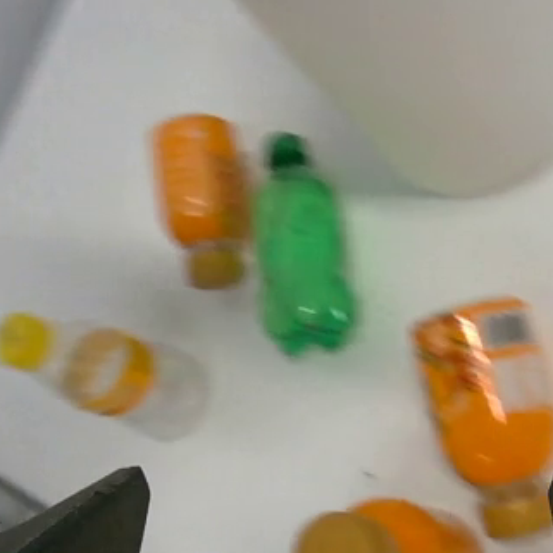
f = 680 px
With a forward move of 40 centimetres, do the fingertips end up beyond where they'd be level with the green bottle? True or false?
True.
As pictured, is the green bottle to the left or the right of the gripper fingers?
left
